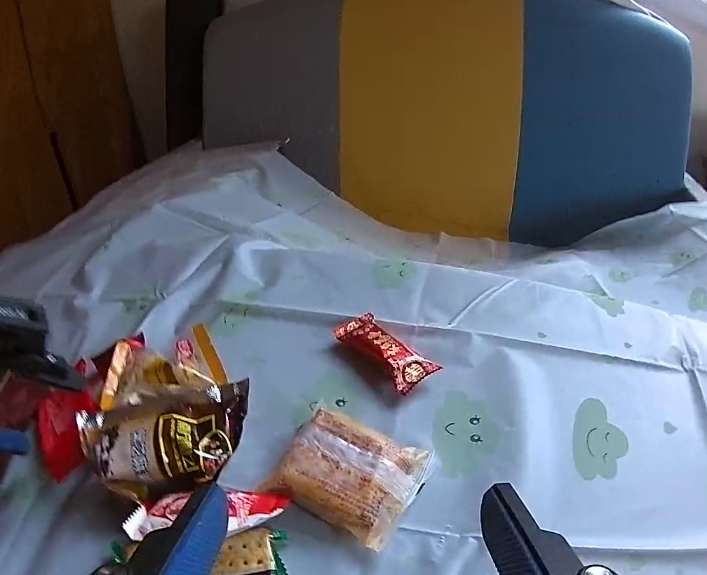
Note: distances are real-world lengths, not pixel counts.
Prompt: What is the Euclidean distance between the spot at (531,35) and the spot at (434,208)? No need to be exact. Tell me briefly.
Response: About 44 centimeters, straight-line.

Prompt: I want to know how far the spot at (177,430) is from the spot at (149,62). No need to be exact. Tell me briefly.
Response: 146 centimeters

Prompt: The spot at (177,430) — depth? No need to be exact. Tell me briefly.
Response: Approximately 23 centimeters.

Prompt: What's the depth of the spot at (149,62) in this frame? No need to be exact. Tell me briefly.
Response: Depth: 123 centimeters.

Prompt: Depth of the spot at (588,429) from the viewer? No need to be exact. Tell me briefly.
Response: Estimated at 26 centimeters.

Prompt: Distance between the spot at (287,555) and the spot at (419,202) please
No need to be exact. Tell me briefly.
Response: Straight line: 80 centimeters.

